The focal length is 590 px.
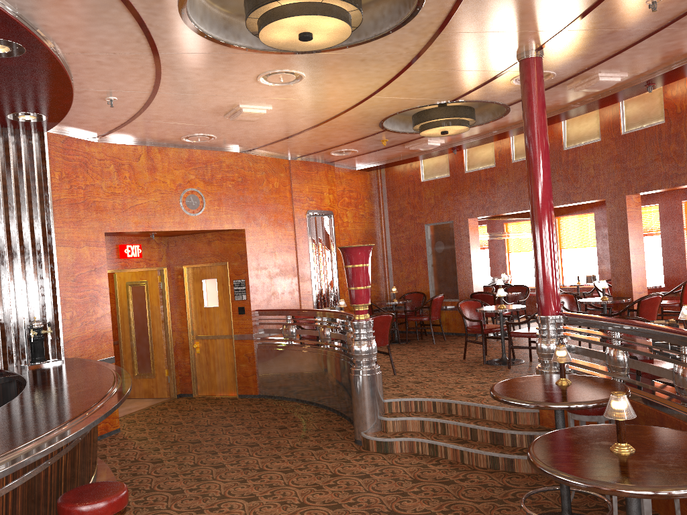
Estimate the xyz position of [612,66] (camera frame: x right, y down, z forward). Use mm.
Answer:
(2671, -1986, 5913)

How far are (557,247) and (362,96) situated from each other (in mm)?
7176

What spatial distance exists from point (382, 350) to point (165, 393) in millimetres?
3433

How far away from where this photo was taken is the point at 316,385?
779 centimetres

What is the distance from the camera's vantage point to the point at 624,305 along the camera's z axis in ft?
25.9

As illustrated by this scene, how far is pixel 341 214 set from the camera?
34.7 feet

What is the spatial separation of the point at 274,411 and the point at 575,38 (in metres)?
5.47

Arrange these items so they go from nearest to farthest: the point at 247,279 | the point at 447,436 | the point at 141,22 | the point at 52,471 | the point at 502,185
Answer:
the point at 52,471, the point at 141,22, the point at 447,436, the point at 247,279, the point at 502,185

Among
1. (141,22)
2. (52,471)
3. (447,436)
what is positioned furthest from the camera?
(447,436)

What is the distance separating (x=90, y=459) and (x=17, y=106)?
3.34m

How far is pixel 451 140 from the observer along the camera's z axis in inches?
360

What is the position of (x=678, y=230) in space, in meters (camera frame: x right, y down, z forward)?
(5.64, -0.60, 10.02)

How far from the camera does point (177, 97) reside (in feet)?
19.2

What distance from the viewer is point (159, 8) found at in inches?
153

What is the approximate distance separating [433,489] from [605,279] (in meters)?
7.92

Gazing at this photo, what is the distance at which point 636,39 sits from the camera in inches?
204

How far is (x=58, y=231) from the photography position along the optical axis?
664 centimetres

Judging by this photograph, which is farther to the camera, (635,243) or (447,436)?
(635,243)

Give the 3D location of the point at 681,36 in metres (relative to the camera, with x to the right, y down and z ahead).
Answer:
(2.96, -2.00, 5.20)

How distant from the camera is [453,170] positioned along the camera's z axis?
10.5 metres

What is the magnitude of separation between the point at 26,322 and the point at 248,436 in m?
2.66

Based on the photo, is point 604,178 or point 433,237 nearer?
point 604,178
